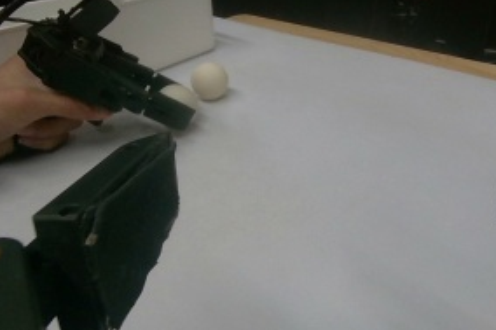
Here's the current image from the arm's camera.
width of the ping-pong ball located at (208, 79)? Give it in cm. 3.8 centimeters
